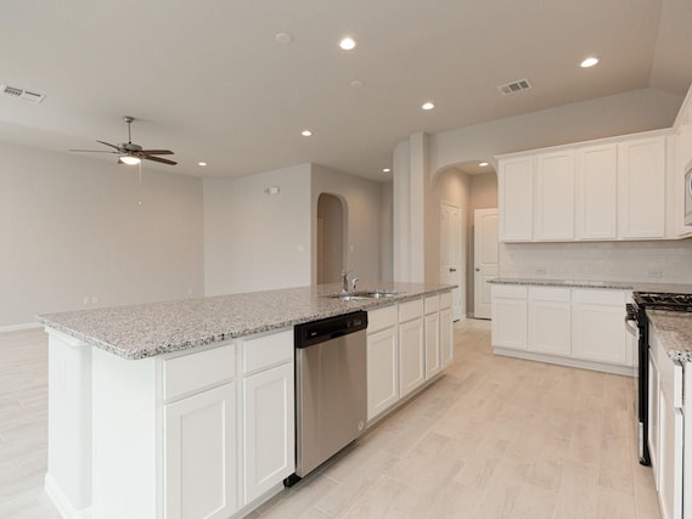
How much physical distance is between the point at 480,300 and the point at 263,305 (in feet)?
18.1

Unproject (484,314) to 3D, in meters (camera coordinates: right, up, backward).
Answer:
(2.62, -1.03, -6.77)

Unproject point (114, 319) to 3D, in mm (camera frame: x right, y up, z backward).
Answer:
(-1156, -298, -1821)

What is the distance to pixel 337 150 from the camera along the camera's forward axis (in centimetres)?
613

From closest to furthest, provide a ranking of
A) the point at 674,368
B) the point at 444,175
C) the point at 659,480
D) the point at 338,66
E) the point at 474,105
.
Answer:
the point at 674,368
the point at 659,480
the point at 338,66
the point at 474,105
the point at 444,175

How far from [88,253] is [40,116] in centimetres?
275

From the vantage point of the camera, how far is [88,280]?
6529 millimetres

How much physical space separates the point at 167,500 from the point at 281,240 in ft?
20.9

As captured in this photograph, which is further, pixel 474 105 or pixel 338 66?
pixel 474 105

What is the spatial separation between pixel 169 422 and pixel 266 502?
834mm

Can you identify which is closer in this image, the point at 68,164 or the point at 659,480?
the point at 659,480

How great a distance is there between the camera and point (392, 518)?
1.70 meters

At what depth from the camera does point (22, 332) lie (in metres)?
5.69

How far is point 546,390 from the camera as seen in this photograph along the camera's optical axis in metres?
3.27

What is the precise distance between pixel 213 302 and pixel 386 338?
1.24 meters

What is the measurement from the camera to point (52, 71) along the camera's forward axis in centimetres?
340

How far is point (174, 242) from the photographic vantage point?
7.81 metres

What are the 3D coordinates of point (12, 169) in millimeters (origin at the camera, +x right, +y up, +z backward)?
(-5257, 1423, -5753)

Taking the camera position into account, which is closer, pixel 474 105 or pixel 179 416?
pixel 179 416

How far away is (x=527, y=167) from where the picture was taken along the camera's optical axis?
425cm

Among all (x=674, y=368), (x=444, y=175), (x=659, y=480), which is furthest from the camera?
(x=444, y=175)

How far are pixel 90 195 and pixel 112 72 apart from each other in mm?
4003

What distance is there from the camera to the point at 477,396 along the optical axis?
3142 millimetres
